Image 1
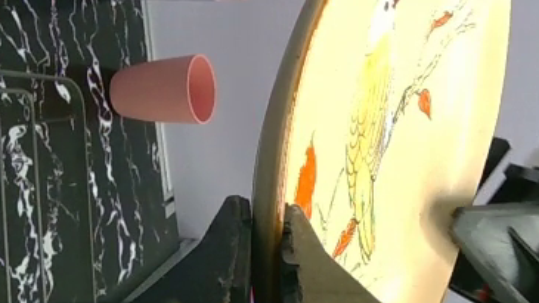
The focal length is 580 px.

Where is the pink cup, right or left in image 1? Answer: left
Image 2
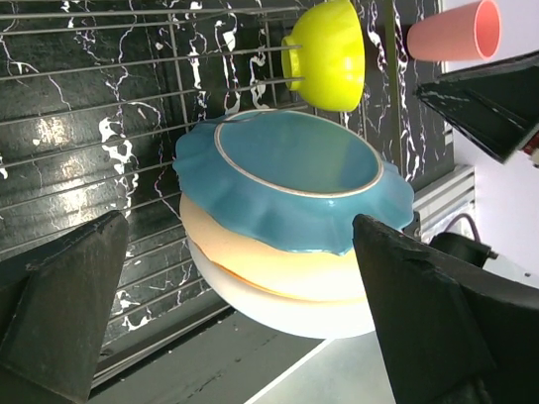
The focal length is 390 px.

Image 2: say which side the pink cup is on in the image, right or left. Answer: right
